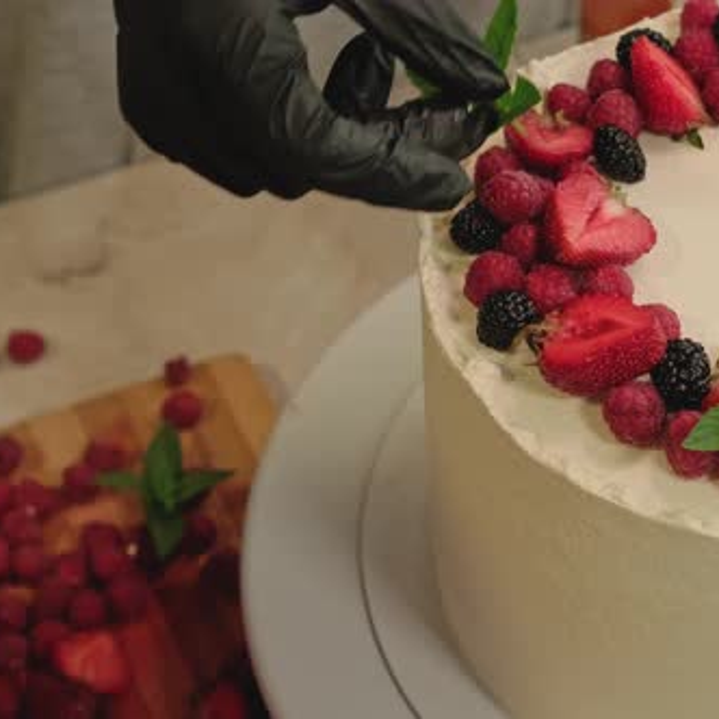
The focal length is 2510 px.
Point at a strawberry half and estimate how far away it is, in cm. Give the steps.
Position in the image: (600, 345)
Edges: (538, 364), (659, 325)
Apparent span = √((659 - 538)² + (364 - 325)²) = 127 px
Actual span ≈ 3.8 cm
Distance from the camera = focal length × actual span / apparent span = 2510 × 3.8 / 127 = 75.1 cm
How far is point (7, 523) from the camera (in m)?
0.961
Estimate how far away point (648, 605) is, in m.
0.749
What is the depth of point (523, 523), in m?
0.764
